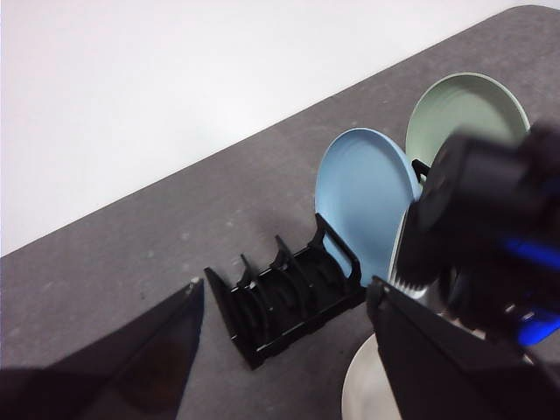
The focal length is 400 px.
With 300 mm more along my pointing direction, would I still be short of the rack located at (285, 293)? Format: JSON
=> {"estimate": true}
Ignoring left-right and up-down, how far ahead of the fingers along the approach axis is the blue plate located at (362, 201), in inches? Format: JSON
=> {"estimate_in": 15.4}
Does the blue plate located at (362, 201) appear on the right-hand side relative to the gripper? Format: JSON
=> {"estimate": true}
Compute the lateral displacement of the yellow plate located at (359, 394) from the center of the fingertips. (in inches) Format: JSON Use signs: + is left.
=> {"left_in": -3.1}
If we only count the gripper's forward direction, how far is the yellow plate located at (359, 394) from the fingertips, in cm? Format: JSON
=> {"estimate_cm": 22.7}
